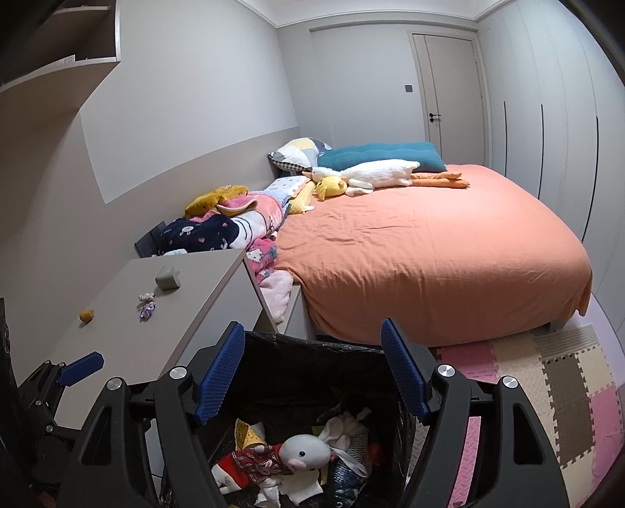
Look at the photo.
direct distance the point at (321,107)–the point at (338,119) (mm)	271
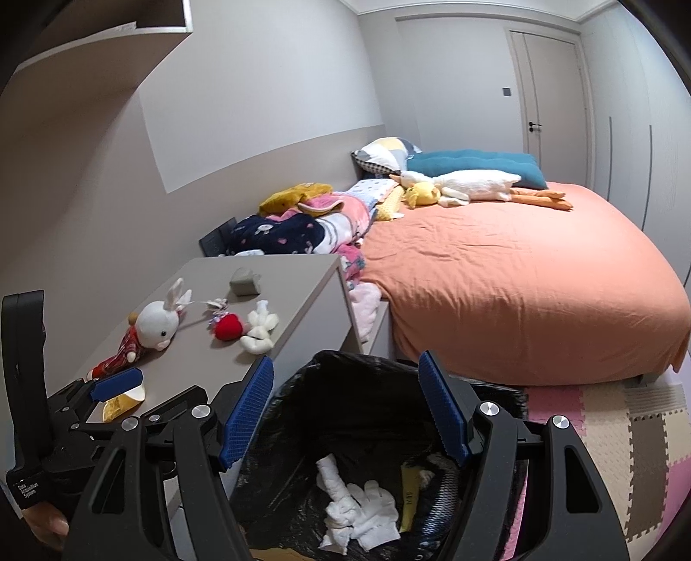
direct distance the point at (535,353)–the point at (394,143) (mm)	1801
